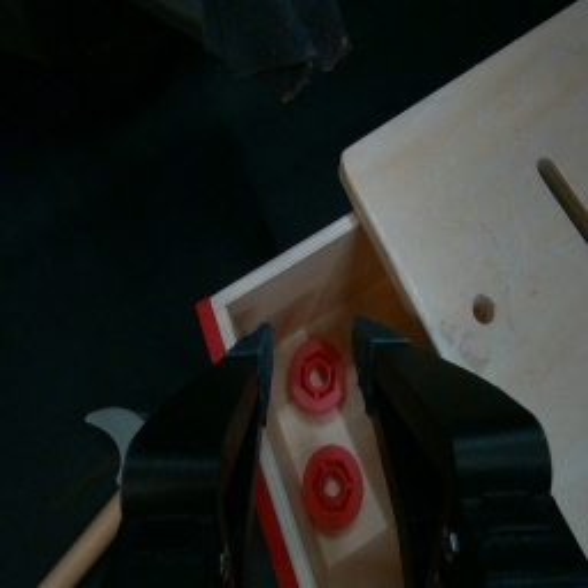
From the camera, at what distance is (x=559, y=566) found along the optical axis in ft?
0.20

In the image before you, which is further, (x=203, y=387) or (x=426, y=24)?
(x=426, y=24)

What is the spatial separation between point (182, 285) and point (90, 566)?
0.497 feet

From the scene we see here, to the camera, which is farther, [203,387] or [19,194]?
[19,194]

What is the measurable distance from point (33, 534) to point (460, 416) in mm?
278

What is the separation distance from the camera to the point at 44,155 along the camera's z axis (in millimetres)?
324

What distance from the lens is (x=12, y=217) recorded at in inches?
12.01

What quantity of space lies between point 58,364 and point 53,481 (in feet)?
0.20

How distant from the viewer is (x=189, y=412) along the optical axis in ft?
0.27

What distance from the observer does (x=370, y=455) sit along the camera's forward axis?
24.7 centimetres

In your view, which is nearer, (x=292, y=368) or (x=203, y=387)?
(x=203, y=387)

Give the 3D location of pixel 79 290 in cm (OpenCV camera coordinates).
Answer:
(-17.2, -0.1, 28.4)

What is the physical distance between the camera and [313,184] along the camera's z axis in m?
0.31

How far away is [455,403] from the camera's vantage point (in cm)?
8.0

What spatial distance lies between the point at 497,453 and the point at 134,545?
0.233 feet

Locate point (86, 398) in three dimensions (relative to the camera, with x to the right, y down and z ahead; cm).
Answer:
(-15.2, 5.8, 25.9)

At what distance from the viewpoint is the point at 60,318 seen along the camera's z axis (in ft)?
0.91
